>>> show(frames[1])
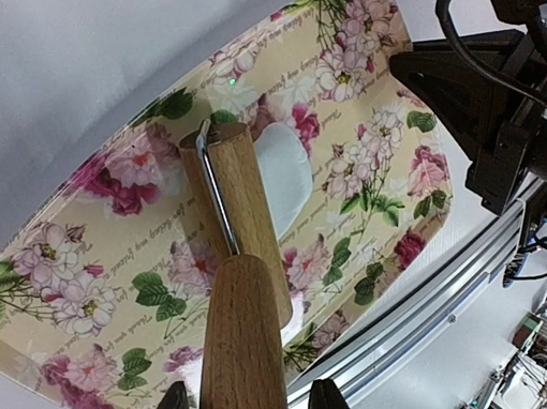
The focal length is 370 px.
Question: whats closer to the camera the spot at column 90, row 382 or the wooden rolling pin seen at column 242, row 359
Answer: The wooden rolling pin seen at column 242, row 359.

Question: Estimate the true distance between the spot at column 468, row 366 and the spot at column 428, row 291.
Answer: 33.6cm.

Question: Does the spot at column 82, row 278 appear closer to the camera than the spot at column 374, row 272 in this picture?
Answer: Yes.

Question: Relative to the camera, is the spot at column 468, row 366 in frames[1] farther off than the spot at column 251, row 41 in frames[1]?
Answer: Yes.

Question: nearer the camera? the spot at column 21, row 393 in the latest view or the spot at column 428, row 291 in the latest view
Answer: The spot at column 21, row 393 in the latest view.

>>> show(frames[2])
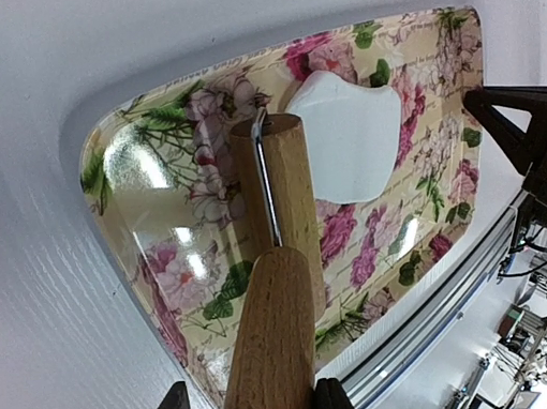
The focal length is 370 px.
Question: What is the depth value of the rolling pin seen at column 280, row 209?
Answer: 13.8cm.

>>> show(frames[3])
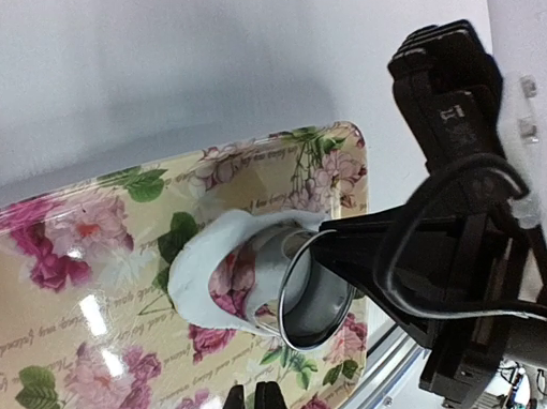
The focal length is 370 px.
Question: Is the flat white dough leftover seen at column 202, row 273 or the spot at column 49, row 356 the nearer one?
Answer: The spot at column 49, row 356.

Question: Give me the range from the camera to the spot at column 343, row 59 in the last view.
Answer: 21.7cm.

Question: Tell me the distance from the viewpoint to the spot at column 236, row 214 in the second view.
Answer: 17.1cm.

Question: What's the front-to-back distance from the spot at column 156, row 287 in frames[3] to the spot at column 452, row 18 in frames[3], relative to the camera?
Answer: 20.6cm.

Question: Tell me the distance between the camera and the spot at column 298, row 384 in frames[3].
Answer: 23.2cm.

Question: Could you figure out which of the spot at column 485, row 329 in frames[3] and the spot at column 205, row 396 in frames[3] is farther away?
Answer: The spot at column 205, row 396 in frames[3].

